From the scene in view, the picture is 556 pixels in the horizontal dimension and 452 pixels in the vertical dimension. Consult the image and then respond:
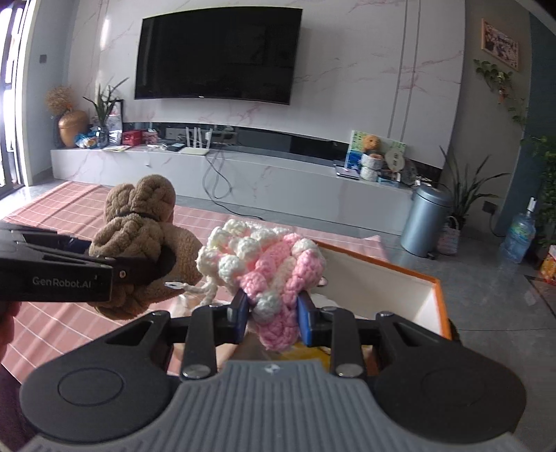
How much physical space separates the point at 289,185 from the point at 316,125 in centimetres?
47.8

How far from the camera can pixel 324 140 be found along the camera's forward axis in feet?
5.551

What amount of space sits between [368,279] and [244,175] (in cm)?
136.8

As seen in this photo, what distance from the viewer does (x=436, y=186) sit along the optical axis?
5.296 ft

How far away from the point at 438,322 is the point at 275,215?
1447 millimetres

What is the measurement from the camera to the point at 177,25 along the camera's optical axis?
1.320 metres

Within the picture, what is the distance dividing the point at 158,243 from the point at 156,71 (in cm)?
196.0

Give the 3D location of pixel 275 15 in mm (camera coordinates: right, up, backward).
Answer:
(5, 1406, -1233)

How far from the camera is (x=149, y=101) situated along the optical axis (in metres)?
1.722

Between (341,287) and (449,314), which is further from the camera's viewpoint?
(449,314)

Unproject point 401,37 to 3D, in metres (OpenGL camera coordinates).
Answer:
(0.866, 1.338, -1.226)

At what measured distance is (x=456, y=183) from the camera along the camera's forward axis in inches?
62.34

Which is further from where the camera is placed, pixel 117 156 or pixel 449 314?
pixel 117 156

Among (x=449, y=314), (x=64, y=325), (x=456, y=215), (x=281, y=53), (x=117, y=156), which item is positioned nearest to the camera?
(x=64, y=325)

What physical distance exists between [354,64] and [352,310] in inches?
64.82

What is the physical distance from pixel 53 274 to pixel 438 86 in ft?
6.727

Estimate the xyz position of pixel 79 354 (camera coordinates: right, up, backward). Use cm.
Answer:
(-6.2, -3.8, -5.8)

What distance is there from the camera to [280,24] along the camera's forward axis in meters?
1.260

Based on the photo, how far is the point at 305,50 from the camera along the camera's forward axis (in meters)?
1.407

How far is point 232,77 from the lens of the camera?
1.483 metres

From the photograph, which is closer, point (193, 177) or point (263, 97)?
point (263, 97)

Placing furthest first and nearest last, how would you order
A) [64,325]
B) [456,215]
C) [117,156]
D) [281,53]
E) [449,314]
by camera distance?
1. [117,156]
2. [456,215]
3. [281,53]
4. [449,314]
5. [64,325]

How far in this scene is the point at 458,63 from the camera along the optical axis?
3.923ft
